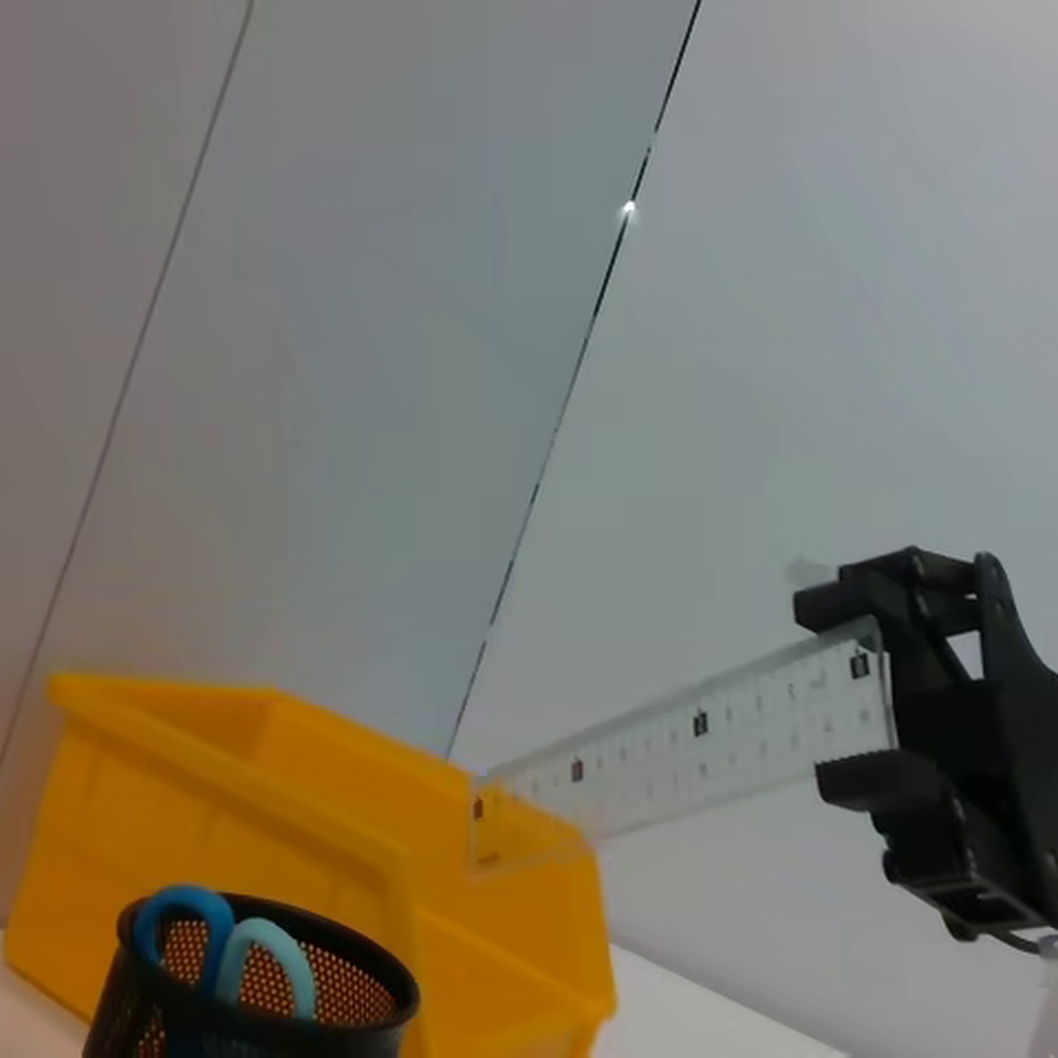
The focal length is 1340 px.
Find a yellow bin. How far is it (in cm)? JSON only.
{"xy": [245, 792], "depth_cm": 48.8}
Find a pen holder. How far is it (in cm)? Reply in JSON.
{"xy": [153, 1012], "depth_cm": 33.3}
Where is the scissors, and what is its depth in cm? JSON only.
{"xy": [232, 937], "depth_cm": 33.6}
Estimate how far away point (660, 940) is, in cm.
87.2
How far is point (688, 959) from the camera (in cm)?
86.4
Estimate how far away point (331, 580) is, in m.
0.74
